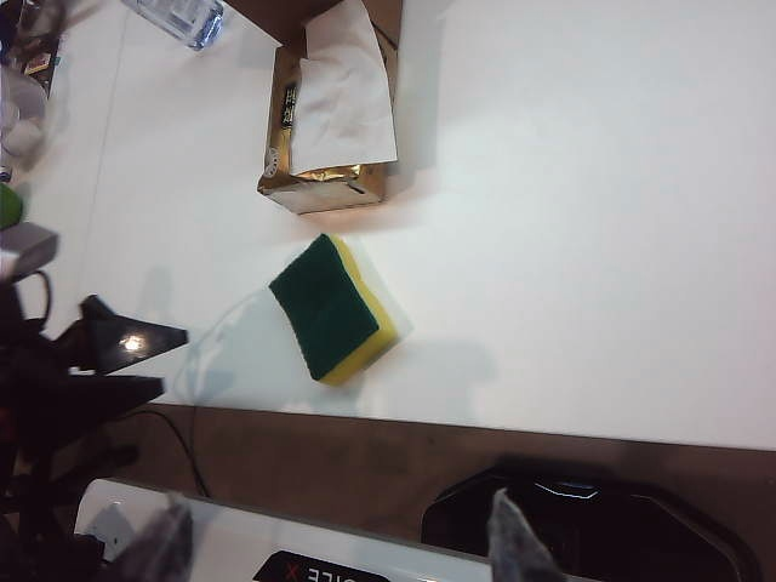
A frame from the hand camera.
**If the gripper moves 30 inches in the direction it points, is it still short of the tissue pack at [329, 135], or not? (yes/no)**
no

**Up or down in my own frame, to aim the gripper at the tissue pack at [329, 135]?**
down

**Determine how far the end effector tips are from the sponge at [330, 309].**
13.3 inches

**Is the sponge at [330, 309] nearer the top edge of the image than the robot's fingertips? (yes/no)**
yes

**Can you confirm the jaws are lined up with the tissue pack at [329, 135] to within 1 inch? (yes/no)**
no

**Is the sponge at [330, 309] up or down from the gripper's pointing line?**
down

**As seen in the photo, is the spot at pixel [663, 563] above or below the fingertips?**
below

